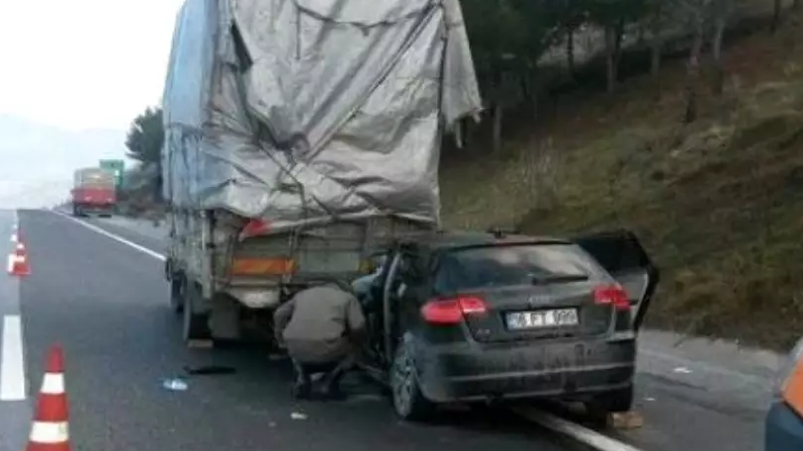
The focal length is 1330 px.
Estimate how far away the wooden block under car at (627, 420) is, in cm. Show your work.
Endpoints: (606, 423), (643, 418)
True span ≈ 25.7 cm
Span in the image = √((643 − 606)² + (423 − 418)²) = 37 px
Distance = focal length × true span ÷ span in the image = 1330 × 25.7 ÷ 37 = 923.8 cm
